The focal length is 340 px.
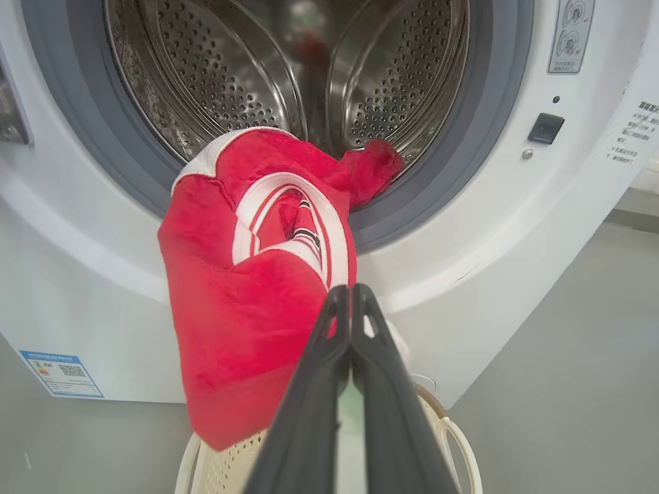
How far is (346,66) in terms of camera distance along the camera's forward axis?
0.53 m

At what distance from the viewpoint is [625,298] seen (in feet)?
2.62

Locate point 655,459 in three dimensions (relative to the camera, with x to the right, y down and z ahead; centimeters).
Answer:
(53.7, 35.3, 49.6)

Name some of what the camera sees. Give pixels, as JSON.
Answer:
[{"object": "red cloth", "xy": [252, 309]}]

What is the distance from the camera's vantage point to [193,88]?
54.6 cm

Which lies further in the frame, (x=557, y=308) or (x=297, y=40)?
(x=557, y=308)

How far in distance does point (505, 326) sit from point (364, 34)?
0.46m

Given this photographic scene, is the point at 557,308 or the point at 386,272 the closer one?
the point at 386,272

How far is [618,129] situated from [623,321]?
0.74m

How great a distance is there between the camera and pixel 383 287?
1.162 feet

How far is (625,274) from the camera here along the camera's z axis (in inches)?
34.40

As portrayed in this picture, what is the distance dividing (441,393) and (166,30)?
0.67m

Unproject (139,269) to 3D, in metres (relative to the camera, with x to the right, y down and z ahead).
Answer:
(-0.178, 0.022, 0.323)

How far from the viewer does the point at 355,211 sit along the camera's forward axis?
333mm

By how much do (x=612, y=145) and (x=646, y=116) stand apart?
28 millimetres

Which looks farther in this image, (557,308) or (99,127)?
(557,308)

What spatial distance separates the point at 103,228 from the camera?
0.970 feet

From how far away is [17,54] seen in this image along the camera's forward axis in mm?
205
